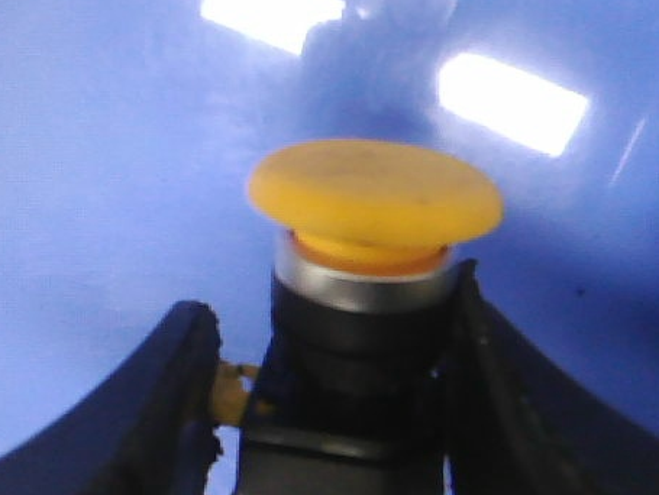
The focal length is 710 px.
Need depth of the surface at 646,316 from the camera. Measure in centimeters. The surface at 646,316 sits about 16.5 centimeters away.
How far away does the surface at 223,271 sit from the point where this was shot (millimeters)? I'd estimate 173 millimeters.
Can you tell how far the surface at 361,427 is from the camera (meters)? Approximately 0.108 meters.
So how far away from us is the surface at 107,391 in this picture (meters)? That's 0.092 meters.
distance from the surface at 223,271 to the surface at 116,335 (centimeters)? Close to 3.3 centimeters.
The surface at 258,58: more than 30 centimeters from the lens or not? No
